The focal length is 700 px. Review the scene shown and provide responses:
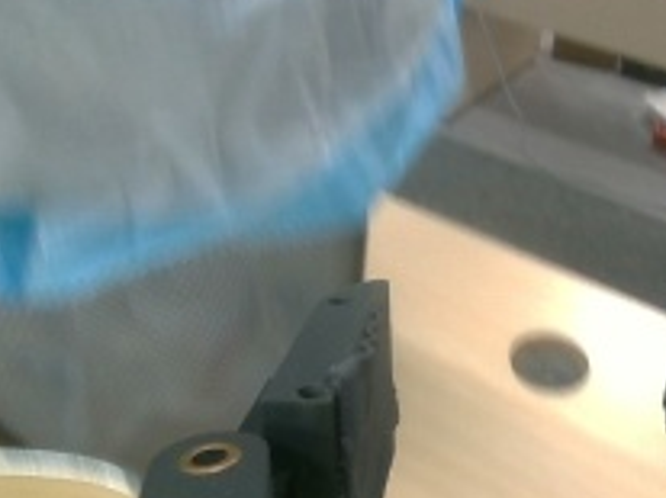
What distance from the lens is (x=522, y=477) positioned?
1.160 feet

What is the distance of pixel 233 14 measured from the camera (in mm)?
174

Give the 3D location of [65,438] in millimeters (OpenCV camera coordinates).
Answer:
(-107, 78, 307)

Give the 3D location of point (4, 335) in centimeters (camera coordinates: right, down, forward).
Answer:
(-11.2, 3.1, 26.8)

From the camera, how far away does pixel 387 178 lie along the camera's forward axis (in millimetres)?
213

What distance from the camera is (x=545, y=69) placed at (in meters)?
2.150

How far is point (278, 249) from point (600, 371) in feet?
0.796

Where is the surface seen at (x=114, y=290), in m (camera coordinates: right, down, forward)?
(-0.069, 0.014, 0.244)

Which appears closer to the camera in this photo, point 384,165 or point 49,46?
point 49,46

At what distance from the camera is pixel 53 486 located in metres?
0.228

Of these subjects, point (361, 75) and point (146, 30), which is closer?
point (146, 30)

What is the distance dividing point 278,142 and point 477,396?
0.252 metres

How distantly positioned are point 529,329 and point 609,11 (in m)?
1.254

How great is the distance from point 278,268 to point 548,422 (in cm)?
20.1

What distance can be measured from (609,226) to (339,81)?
1.497 m

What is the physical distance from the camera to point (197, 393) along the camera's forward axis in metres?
0.290

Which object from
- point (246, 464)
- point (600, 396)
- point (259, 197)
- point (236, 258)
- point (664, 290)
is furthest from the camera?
point (664, 290)

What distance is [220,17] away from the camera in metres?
0.174

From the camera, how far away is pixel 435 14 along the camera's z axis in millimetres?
236

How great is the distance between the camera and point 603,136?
1.840 metres

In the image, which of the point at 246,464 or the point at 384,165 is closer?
the point at 246,464

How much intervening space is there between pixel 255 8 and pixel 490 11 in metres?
1.604

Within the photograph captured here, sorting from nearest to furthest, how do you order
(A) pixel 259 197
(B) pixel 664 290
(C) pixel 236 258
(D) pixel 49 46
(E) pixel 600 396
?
(D) pixel 49 46 → (A) pixel 259 197 → (C) pixel 236 258 → (E) pixel 600 396 → (B) pixel 664 290
